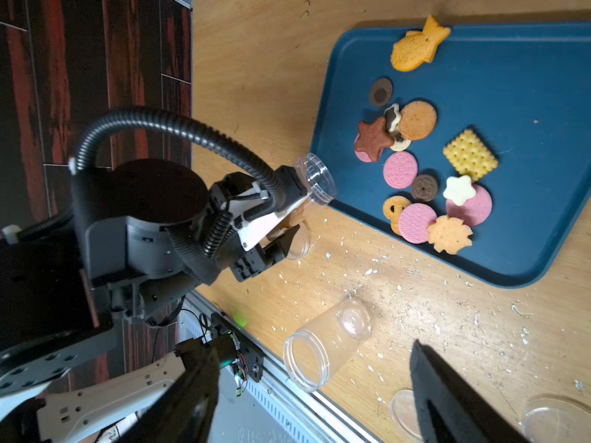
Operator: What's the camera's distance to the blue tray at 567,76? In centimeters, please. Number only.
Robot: 21.3
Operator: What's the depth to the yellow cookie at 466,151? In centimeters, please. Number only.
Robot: 25.8
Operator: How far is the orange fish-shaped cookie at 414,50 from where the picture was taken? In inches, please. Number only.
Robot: 10.7
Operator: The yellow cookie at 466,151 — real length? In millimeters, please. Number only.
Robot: 46
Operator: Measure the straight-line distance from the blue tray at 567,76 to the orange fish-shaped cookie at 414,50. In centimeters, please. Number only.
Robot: 13.5
